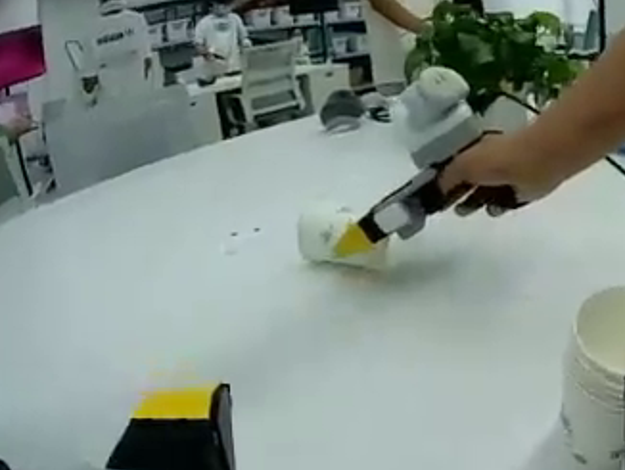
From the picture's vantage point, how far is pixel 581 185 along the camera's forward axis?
1.750 ft

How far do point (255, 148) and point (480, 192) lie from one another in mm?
759

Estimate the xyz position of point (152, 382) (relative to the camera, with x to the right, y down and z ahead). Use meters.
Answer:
(-0.155, 0.135, 0.339)

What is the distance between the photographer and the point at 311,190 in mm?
689

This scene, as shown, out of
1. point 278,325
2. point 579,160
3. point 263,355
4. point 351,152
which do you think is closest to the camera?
point 579,160

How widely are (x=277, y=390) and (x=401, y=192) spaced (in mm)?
198

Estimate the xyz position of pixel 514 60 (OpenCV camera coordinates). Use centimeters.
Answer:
(38.1, -34.1, 66.2)

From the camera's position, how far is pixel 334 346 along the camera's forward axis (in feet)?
1.150

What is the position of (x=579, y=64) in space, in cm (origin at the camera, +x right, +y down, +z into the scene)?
(55.8, -36.7, 67.1)

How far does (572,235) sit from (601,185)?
0.615ft

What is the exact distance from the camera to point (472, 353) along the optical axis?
30.4cm

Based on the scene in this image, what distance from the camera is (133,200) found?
2.630ft

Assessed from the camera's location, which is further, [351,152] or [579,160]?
[351,152]

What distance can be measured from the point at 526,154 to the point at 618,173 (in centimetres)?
46.0

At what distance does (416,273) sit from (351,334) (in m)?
0.111

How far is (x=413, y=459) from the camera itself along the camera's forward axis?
9.22 inches

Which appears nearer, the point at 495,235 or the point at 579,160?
the point at 579,160

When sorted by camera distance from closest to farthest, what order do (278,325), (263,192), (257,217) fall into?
1. (278,325)
2. (257,217)
3. (263,192)

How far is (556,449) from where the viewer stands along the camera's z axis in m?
0.204

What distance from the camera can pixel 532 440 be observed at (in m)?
0.219

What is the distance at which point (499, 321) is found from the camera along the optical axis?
0.330 metres

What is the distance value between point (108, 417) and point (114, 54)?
231.0 centimetres

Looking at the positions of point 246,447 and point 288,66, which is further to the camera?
point 288,66
